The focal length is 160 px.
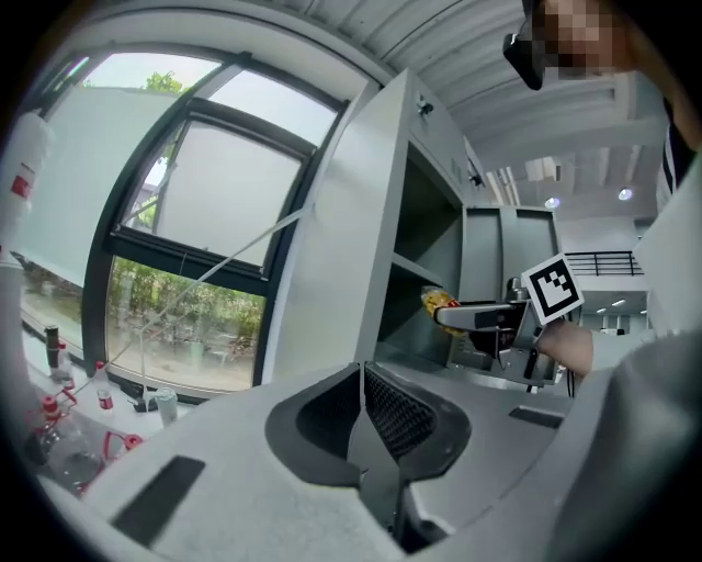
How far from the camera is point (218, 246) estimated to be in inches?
26.12

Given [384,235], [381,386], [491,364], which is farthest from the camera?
[491,364]

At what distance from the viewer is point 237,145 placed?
2.194 feet

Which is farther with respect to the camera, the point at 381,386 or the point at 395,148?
the point at 395,148

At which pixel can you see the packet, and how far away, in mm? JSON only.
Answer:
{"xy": [438, 298], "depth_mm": 224}

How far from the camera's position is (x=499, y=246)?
325mm

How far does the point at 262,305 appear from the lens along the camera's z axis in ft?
2.517

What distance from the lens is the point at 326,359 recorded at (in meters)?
0.228

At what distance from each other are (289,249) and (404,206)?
0.569m

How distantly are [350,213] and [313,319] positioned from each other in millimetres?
209

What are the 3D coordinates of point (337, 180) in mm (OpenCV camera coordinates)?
(-53, -288, 428)

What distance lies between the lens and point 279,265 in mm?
752

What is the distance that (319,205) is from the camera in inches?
19.59

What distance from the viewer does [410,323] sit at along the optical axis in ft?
1.519

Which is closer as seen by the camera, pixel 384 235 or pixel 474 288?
pixel 384 235

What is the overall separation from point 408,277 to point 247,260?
0.750m

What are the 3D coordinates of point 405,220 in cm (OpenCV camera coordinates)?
(17.5, -21.9, 55.8)

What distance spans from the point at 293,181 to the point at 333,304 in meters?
0.931
